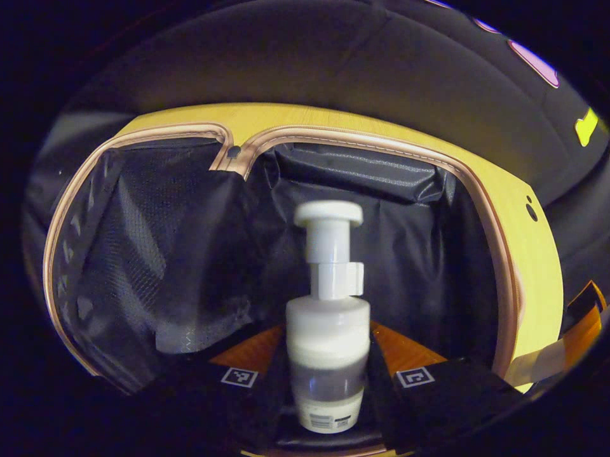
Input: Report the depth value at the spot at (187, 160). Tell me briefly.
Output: The depth at the spot at (187, 160) is 160mm.
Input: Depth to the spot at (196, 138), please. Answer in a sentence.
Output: Along the camera's viewing axis, the spot at (196, 138) is 171mm out.
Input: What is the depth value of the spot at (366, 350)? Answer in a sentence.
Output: By my estimate, the spot at (366, 350) is 89mm from the camera.
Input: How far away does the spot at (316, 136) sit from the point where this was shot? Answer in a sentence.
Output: Relative to the camera, the spot at (316, 136) sits at a depth of 168mm.
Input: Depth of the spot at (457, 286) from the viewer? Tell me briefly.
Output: Measured from the camera, the spot at (457, 286) is 153mm away.
